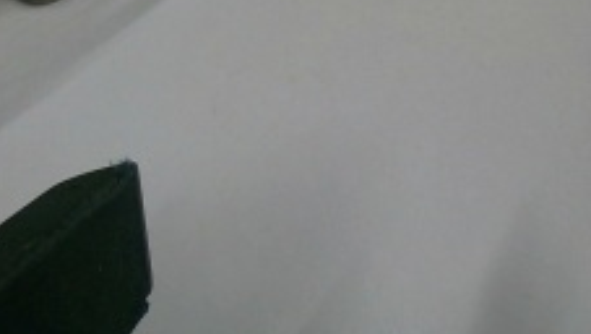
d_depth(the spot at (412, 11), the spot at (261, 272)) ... 6.9 cm.
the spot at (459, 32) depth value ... 21.4 cm.
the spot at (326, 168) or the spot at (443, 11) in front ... The spot at (326, 168).
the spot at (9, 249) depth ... 6.8 cm.
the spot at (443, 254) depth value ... 15.5 cm.
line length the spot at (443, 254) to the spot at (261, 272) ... 5.0 cm.
